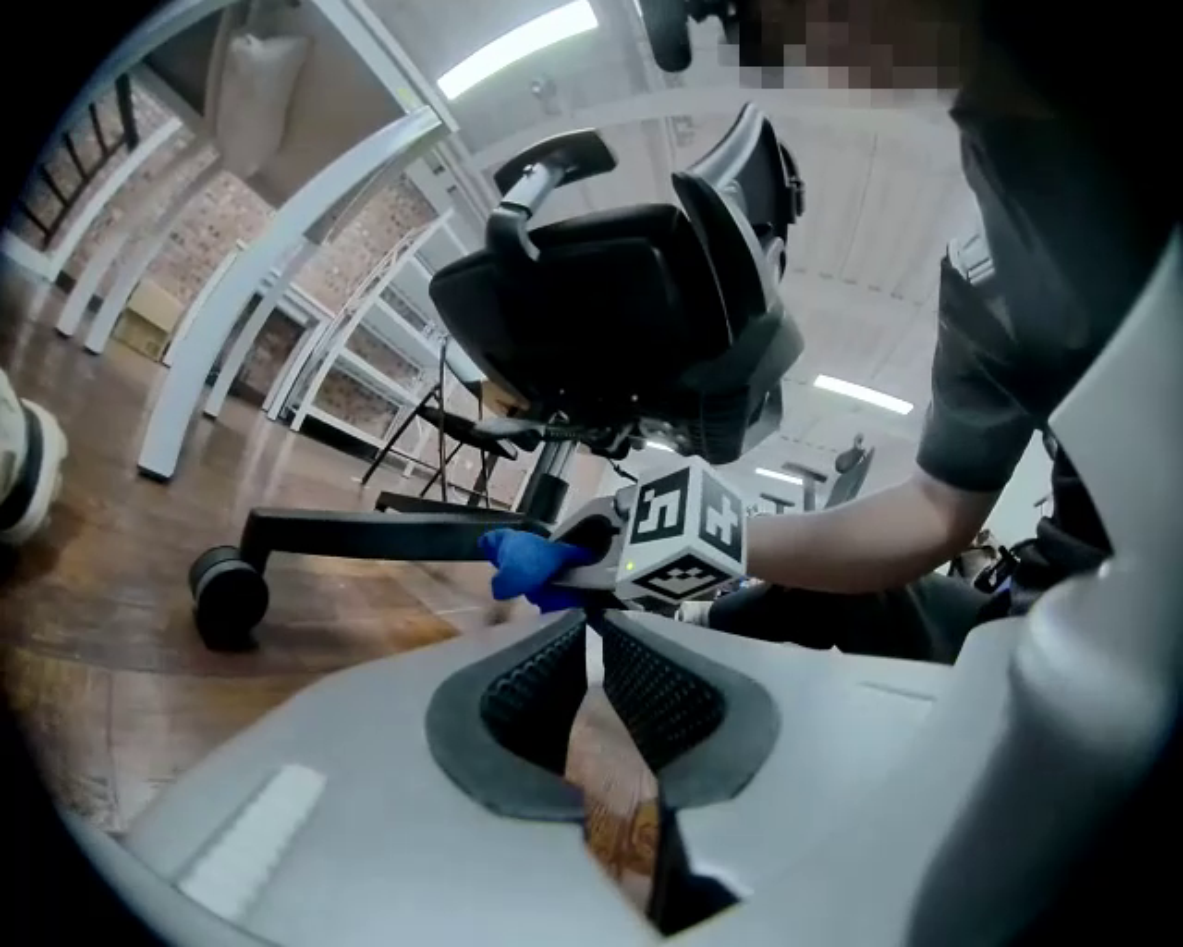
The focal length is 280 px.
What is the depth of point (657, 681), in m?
0.072
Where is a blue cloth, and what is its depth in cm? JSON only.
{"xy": [527, 561], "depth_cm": 24.9}
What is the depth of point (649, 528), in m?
0.185
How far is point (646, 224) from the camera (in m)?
0.205
